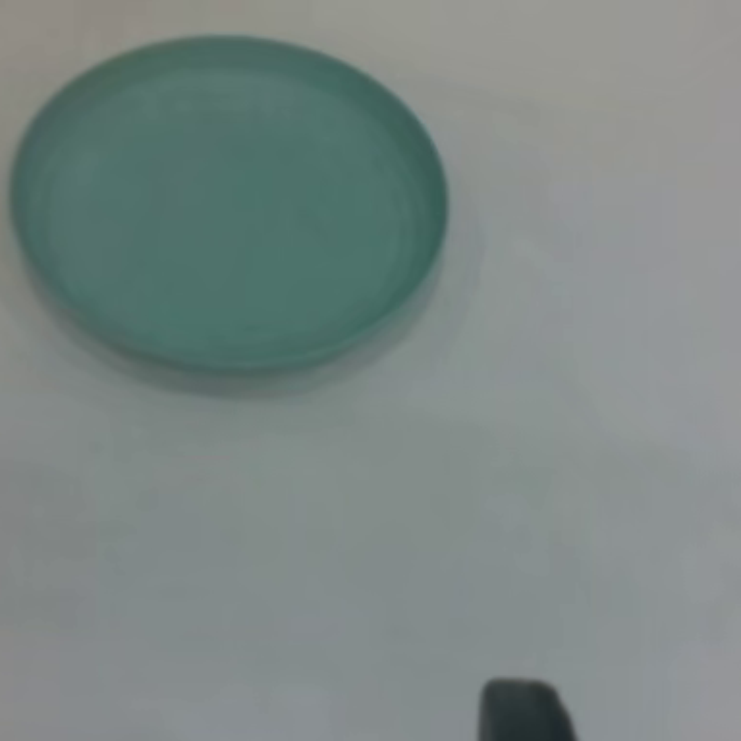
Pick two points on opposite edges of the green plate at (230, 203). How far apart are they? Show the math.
True size ≈ 20.6 cm
Edges: (10, 204), (448, 204)
Size in pixels = 448 − 10 = 438 px
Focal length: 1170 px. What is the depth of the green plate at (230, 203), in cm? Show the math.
Distance = focal length × true size ÷ size in pixels = 1170 × 20.6 ÷ 438 = 55.0 cm
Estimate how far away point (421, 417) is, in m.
0.52
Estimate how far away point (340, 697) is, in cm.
45.0
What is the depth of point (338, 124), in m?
0.59
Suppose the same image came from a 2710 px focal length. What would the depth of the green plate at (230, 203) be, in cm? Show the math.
Distance = focal length × true size ÷ size in pixels = 2710 × 20.6 ÷ 438 = 127.5 cm
